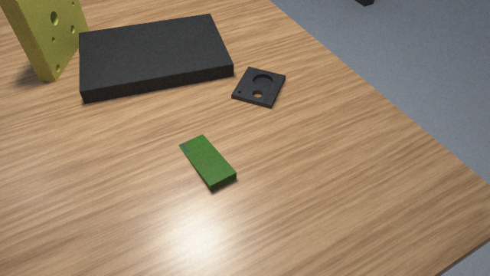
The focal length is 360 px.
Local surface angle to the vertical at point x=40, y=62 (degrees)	0
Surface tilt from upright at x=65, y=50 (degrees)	0
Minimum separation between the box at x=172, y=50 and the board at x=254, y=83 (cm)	1.7
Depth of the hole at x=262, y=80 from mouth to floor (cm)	0.8
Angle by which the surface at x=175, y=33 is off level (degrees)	0
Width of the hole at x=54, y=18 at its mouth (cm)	2.2
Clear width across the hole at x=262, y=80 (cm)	3.5
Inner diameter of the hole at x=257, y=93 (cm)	1.7
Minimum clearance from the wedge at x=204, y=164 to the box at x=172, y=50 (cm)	11.8
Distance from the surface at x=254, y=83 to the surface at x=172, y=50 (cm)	15.8
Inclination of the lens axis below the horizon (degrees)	49
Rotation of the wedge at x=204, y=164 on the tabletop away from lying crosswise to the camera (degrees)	57
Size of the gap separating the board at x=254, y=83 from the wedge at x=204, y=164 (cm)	9.0
